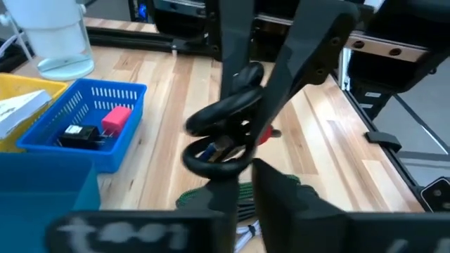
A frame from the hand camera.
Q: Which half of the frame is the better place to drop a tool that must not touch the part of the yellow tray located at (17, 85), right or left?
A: right
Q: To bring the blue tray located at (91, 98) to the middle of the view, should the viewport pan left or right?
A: left
